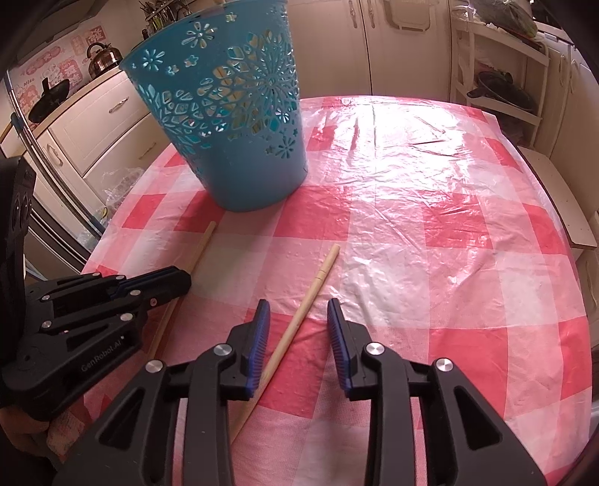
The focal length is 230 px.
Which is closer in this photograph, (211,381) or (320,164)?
(211,381)

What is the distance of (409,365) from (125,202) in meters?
0.361

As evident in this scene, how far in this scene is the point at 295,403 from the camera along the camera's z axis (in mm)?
103

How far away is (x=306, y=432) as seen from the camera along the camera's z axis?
91 millimetres

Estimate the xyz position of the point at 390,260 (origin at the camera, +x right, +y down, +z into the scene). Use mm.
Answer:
(58, 7, 140)

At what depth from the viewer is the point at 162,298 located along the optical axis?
5.04 inches

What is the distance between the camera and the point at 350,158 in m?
0.208

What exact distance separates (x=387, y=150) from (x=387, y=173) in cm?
4.0

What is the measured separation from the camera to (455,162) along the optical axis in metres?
0.177

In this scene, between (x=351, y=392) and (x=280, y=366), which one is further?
(x=280, y=366)

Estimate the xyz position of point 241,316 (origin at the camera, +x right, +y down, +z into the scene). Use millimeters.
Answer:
(-37, 42, 140)

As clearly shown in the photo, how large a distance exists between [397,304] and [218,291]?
0.118 metres

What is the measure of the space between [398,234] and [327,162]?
10.5 centimetres

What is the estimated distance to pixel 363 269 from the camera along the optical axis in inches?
5.55

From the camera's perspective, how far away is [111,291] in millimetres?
117

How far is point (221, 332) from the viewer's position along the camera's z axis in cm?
13.5

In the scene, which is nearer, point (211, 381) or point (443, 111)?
point (211, 381)

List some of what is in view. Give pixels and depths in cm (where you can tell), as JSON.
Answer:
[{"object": "basket", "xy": [232, 123], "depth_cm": 12.3}, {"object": "white rack", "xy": [508, 40]}]
